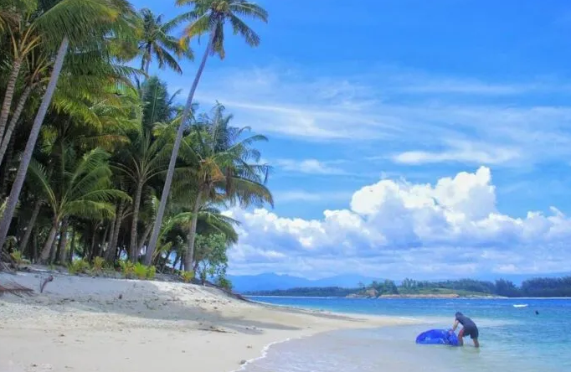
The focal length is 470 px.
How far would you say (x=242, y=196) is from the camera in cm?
2846

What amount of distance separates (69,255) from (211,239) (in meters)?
13.3

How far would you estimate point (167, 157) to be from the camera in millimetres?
25591

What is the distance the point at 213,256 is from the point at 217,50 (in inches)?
558

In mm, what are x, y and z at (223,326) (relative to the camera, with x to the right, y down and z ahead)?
(-1680, 3778, 12841)

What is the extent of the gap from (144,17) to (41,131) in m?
13.4

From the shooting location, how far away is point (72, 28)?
13.9m

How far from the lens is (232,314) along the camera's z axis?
55.3 feet

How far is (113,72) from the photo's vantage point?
1685 centimetres

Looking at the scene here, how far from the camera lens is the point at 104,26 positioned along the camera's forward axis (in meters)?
14.9

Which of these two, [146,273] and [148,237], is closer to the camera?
[146,273]

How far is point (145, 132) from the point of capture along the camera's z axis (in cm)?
2549

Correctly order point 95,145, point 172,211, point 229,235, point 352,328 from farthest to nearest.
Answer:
point 229,235 → point 172,211 → point 95,145 → point 352,328

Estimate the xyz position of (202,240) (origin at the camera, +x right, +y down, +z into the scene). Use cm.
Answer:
(-599, 388, 3420)

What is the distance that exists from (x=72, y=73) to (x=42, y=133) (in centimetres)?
504

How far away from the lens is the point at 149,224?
98.9 feet

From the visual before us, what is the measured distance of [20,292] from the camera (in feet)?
39.9

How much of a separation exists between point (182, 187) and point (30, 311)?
17740 mm

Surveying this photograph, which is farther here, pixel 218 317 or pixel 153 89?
pixel 153 89

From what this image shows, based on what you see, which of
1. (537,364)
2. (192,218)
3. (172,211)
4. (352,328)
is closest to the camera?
(537,364)

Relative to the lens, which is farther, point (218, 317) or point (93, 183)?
point (93, 183)

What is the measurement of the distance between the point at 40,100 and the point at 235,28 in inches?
423

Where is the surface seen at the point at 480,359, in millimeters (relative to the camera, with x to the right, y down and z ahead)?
(4429, 3916, 10638)
